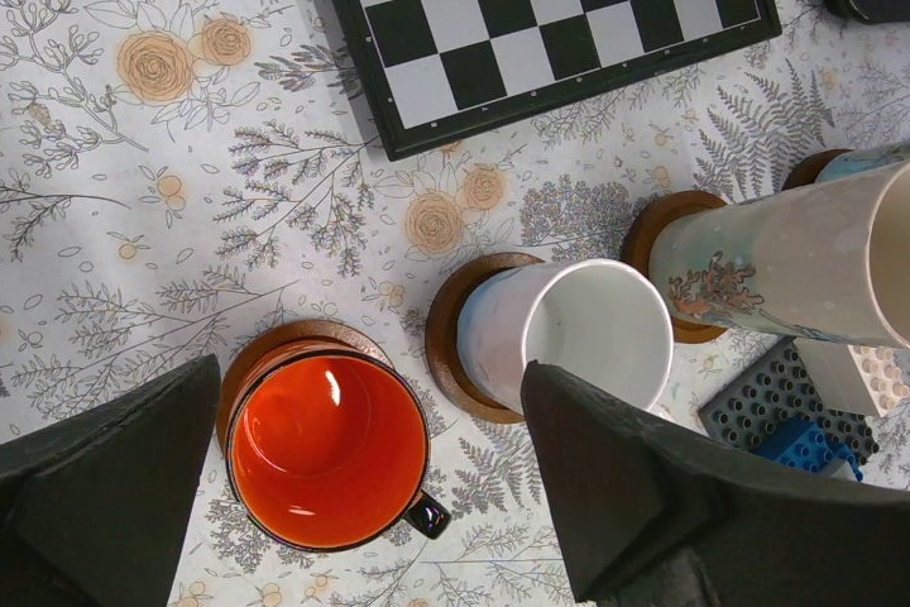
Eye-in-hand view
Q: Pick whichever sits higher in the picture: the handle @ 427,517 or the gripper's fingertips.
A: The gripper's fingertips.
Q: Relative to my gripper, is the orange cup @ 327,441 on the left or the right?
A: Left.
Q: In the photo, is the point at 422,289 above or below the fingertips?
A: Above.
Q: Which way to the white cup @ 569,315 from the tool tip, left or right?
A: Right.
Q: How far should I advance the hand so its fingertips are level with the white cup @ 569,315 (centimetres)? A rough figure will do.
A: 14 centimetres.
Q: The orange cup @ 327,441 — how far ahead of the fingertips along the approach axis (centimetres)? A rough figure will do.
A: 6 centimetres.
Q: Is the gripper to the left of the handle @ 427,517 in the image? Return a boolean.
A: True
